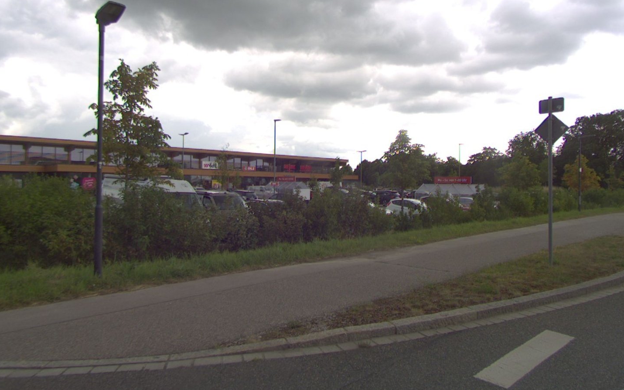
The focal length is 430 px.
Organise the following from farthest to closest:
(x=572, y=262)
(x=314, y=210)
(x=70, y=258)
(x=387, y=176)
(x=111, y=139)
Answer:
(x=387, y=176), (x=314, y=210), (x=111, y=139), (x=70, y=258), (x=572, y=262)

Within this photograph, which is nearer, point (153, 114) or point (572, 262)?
point (572, 262)

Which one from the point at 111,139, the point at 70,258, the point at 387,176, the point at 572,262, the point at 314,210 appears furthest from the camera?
the point at 387,176

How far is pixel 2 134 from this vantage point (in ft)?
186

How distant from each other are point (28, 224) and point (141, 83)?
4384 millimetres

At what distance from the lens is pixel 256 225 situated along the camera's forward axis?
14.4 meters

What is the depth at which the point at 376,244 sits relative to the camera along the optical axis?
11.1 m

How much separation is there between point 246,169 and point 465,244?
2703 inches

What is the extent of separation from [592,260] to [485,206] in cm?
1833

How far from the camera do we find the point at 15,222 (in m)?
9.39

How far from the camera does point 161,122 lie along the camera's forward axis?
36.8ft

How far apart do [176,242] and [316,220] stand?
4456mm

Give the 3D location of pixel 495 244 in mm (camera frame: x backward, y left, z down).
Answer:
(-11426, -4663, 1210)

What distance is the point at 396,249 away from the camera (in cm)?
1063

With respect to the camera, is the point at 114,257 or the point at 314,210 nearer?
the point at 114,257

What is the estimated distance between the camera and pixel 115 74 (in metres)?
11.4

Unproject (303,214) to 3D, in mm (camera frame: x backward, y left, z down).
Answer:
(-14132, 286, 614)

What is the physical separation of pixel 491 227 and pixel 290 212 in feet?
22.6

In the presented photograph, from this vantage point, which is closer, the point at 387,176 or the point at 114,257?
the point at 114,257

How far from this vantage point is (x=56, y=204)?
968cm

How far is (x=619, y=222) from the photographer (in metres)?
17.7

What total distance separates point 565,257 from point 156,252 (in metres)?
9.00

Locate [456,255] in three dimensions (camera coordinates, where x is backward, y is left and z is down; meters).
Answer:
(-9.68, -3.12, 1.25)
